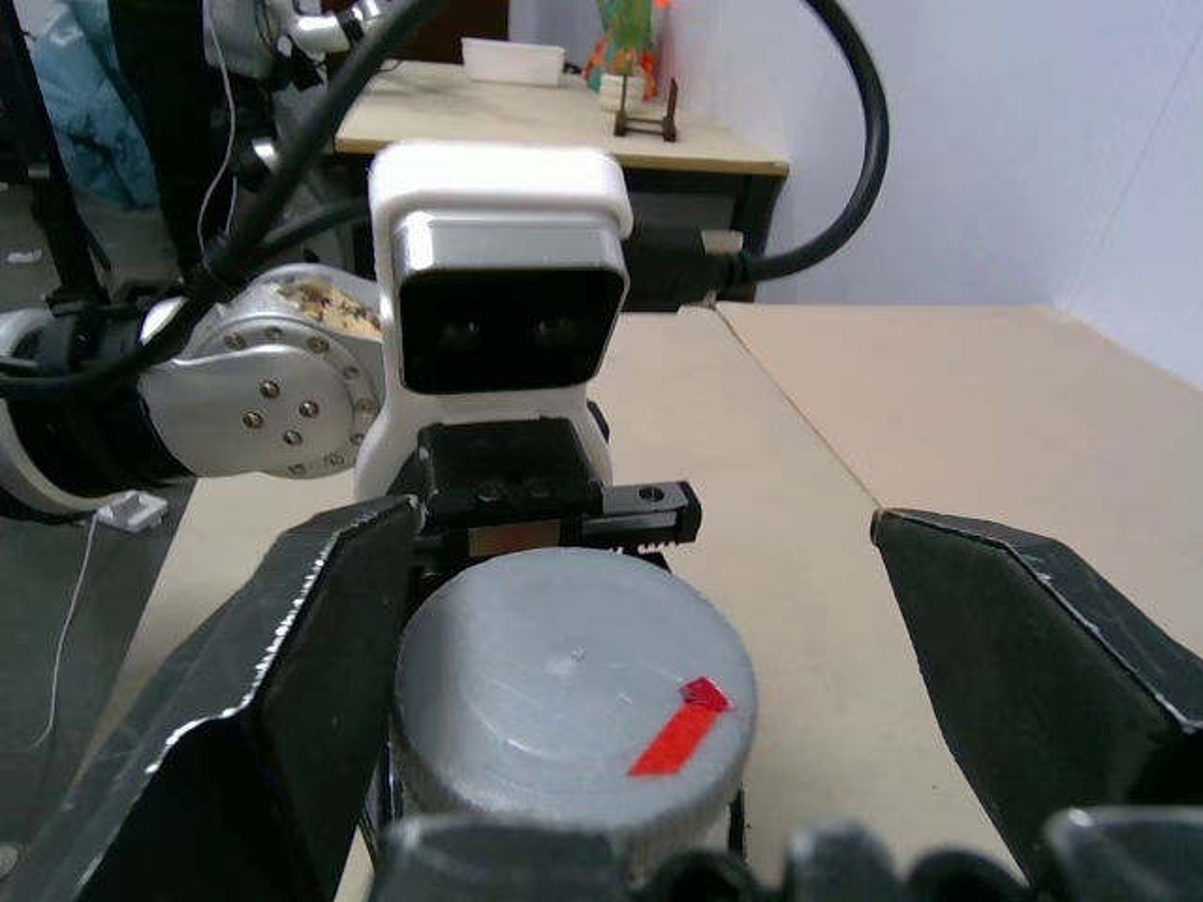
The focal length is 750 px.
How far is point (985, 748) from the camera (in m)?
0.077
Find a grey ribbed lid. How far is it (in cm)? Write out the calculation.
Position in the image: (549, 662)
Endpoints: (401, 651), (748, 742)
Size in pixels = √((748 − 401)² + (742 − 651)²) = 359 px
Physical size ≈ 4.4 cm
Depth = focal length × physical size / size in pixels = 750 × 4.4 / 359 = 9.2 cm
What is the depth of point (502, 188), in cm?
12.8
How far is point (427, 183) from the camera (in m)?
0.126
